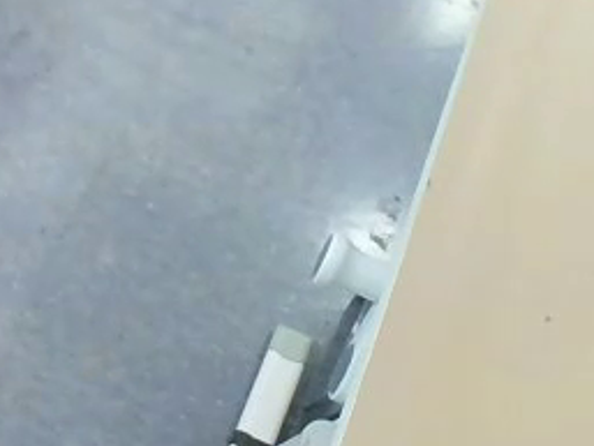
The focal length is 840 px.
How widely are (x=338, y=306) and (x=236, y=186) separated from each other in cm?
25.6

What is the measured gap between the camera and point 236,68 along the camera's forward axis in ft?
4.76

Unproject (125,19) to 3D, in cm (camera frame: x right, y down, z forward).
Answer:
(-30.5, -35.7, 143.0)

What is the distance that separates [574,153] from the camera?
413 millimetres

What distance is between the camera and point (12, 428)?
1.14 m

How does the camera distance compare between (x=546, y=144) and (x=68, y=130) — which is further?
(x=68, y=130)

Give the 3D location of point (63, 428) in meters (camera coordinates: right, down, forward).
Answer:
(-0.344, 0.291, 1.163)

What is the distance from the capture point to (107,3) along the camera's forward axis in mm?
1432

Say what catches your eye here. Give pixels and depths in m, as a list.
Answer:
- grey floor (21,179): 1.280 m

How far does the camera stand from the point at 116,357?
121.9 centimetres

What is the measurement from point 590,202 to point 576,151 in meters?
0.03

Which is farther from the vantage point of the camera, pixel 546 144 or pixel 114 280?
pixel 114 280

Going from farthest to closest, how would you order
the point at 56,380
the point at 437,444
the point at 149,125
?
1. the point at 149,125
2. the point at 56,380
3. the point at 437,444

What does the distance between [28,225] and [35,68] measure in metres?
0.28

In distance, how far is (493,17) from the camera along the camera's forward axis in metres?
0.43

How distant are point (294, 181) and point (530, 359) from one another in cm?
104.6

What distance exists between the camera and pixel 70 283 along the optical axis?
4.078 ft

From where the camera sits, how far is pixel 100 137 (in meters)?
1.34
